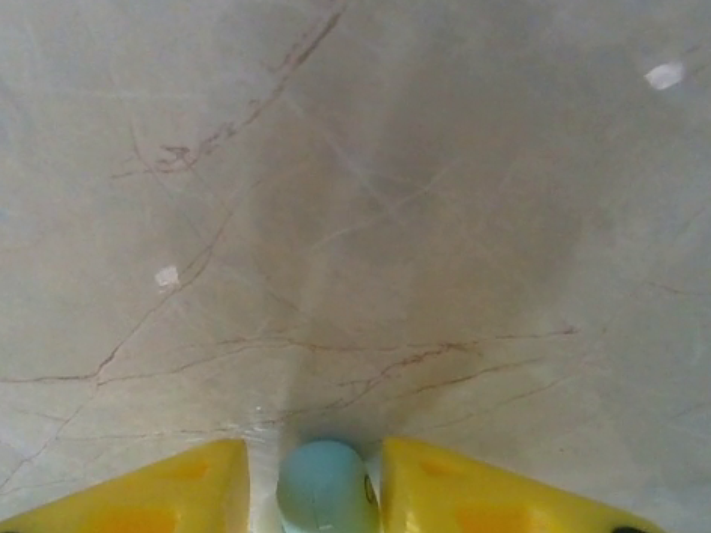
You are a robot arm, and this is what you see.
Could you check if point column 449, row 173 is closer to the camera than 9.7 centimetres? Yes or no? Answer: yes
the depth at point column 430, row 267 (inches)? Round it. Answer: around 3 inches
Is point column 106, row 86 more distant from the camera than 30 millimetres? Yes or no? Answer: yes
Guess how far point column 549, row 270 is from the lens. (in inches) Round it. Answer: around 3 inches
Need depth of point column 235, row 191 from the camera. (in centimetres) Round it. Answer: around 7 centimetres
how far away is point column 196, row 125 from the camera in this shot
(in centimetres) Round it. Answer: around 6 centimetres
